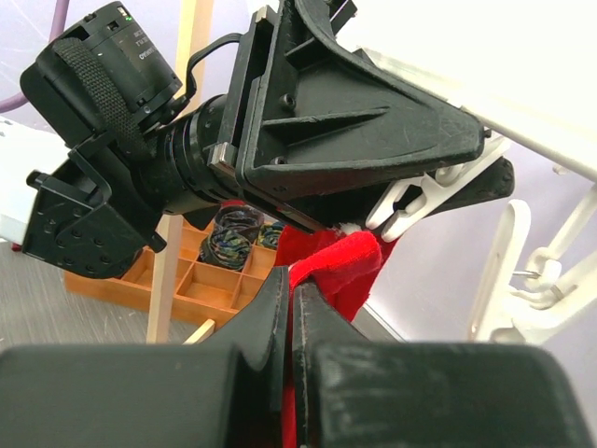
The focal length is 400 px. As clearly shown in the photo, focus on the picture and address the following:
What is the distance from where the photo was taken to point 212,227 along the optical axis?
2.485ft

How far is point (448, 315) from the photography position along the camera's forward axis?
637mm

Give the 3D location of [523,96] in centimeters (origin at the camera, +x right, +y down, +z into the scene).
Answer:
(6.4, -3.6, 11.4)

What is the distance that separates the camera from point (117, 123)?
20.8 cm

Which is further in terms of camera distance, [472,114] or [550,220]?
[550,220]

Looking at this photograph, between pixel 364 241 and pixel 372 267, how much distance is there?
0.033 feet

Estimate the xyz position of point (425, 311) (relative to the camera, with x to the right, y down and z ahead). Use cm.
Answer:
(21.1, 14.5, 66.8)

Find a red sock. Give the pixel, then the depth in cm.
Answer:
[340,266], 12.7 cm

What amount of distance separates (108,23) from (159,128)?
5.6 cm

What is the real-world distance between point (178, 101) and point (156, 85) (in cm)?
1.6

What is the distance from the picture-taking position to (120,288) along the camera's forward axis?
61.0 centimetres

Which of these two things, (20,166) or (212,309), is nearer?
(20,166)

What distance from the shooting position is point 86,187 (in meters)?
0.234

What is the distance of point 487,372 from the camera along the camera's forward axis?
3.3 centimetres

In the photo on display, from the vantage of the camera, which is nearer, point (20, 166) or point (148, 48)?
point (148, 48)

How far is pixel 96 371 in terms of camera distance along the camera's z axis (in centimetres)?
3.3

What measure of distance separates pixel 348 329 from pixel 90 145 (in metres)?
0.184

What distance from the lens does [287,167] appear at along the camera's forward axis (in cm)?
14.4
